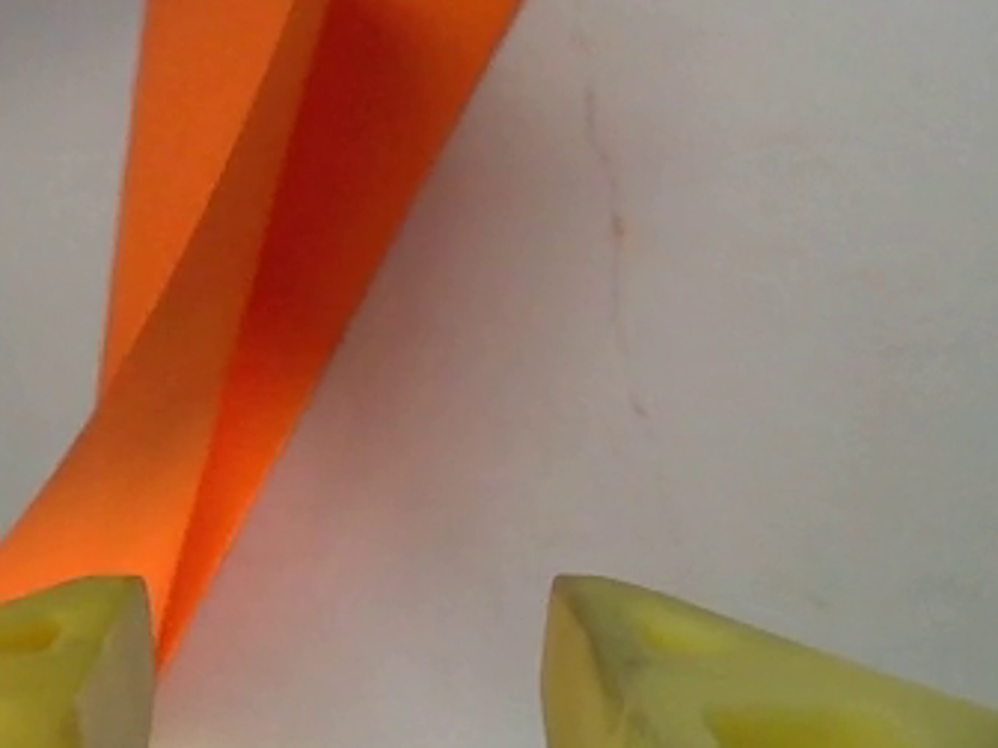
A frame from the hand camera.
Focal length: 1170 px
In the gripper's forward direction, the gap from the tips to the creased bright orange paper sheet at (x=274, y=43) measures 11.2 cm.
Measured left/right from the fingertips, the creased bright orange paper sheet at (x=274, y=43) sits 1.2 cm left.
